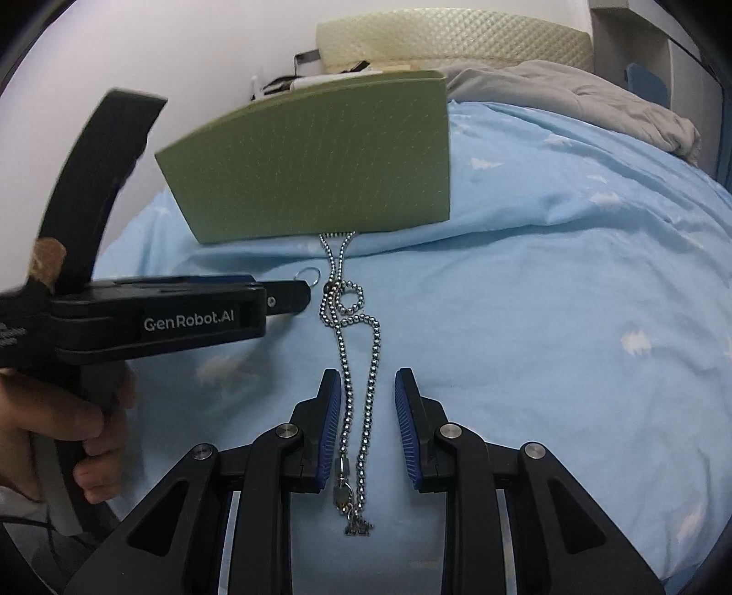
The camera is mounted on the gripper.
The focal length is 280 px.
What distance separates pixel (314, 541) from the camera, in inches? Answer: 3 in
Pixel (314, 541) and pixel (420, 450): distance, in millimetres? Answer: 59 mm
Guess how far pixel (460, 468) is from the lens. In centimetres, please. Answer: 6 cm
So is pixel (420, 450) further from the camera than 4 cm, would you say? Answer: yes
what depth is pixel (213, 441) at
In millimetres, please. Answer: 111 mm
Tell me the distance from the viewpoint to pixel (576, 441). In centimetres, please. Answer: 8 cm
